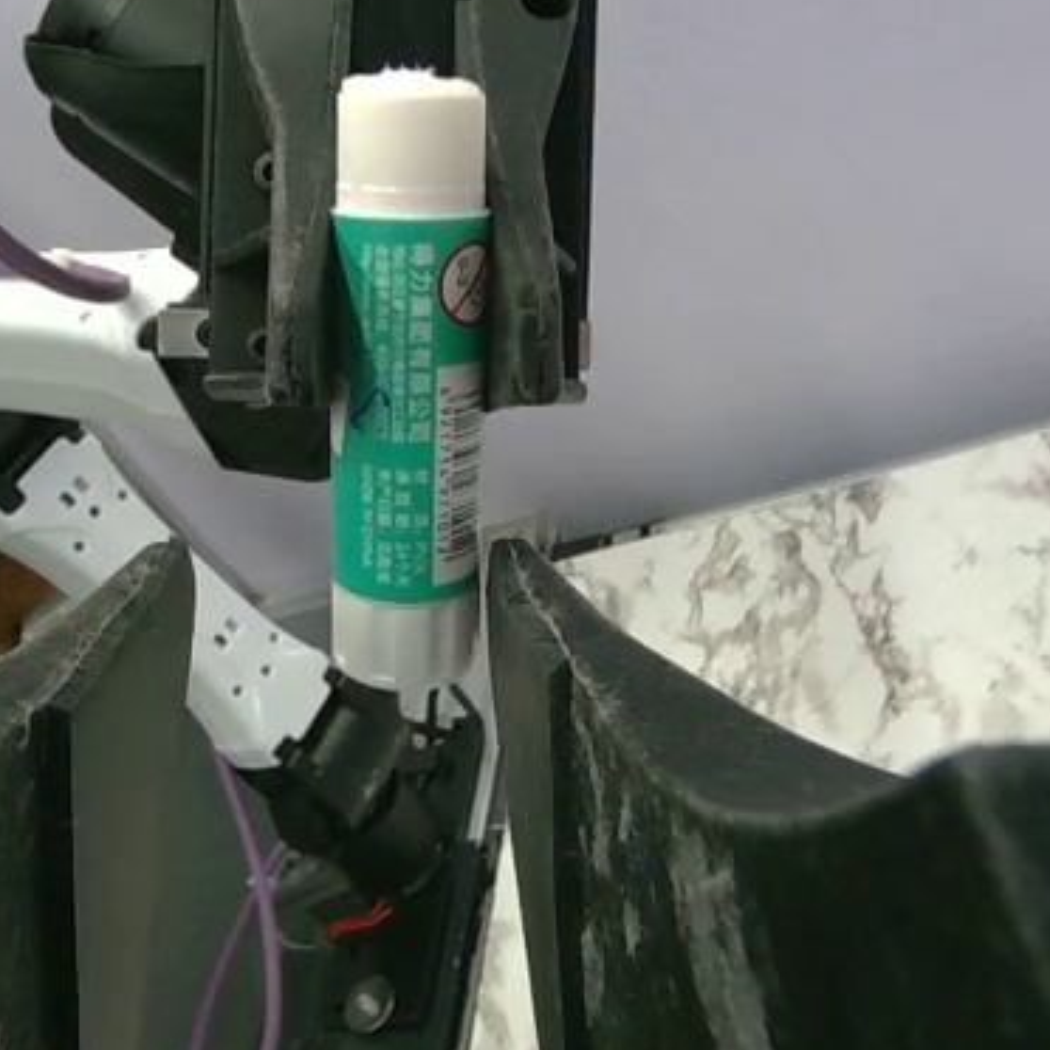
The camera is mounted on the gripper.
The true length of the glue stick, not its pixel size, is 0.075m.
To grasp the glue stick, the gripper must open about 0.017m.
